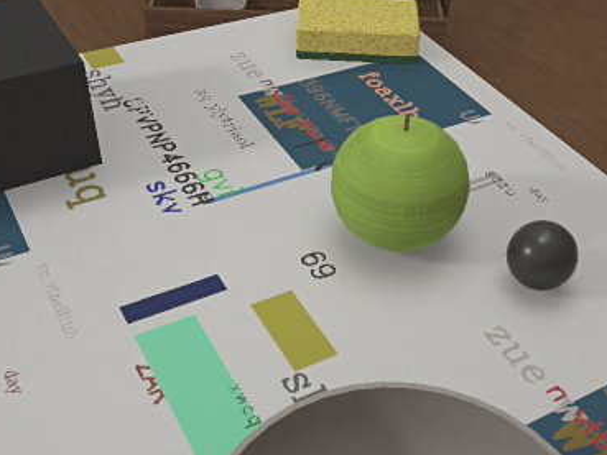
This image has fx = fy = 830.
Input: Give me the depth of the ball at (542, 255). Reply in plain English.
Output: In this image, the depth of the ball at (542, 255) is roughly 44.3cm.
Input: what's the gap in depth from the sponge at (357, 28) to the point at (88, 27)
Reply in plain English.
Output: Compared with the sponge at (357, 28), the point at (88, 27) is farther from the lens by 168.5cm.
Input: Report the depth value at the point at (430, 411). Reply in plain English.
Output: From the viewpoint of this photo, the point at (430, 411) is 34.5cm away.
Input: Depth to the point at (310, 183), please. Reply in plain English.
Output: The estimated depth of the point at (310, 183) from the camera is 54.3cm.
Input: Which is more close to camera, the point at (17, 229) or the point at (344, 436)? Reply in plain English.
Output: Looking at the point at (17, 229) and the point at (344, 436), what sits nearer the lens is the point at (344, 436).
